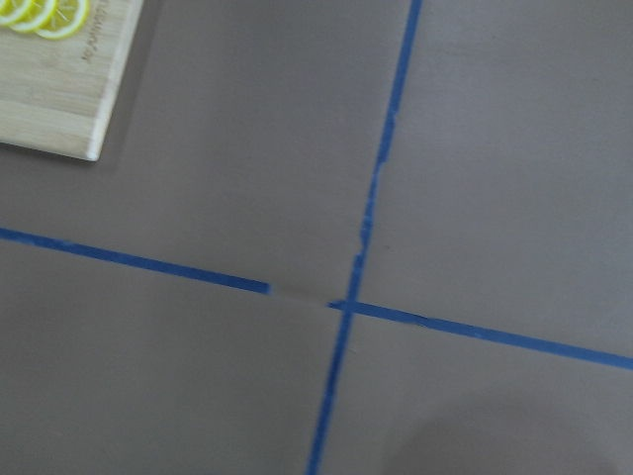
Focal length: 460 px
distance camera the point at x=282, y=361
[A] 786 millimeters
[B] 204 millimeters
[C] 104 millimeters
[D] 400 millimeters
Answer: [D]
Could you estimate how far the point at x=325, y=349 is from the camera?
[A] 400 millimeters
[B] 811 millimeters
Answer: [A]
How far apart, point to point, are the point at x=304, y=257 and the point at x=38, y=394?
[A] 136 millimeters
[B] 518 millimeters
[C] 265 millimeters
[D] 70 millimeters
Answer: [C]
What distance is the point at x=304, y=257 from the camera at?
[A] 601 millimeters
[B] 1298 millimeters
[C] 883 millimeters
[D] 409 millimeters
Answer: [D]
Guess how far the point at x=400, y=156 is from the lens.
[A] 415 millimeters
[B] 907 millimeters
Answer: [A]
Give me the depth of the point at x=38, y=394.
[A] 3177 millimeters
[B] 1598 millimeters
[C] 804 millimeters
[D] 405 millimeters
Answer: [D]
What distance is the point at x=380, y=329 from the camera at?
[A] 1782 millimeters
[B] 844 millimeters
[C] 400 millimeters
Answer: [C]
